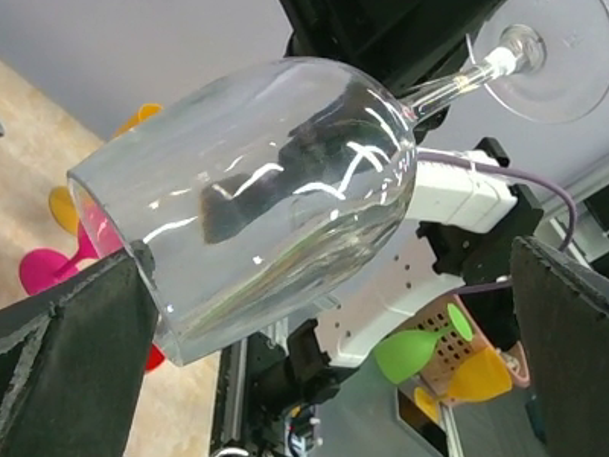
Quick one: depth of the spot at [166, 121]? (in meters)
0.149 m
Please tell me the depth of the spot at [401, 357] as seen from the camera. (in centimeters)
111.6 cm
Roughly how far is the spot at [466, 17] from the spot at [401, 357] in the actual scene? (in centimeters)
94.4 cm
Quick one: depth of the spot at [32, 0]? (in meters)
0.785 m
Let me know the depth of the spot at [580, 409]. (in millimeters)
107 mm
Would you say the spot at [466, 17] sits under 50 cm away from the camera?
yes
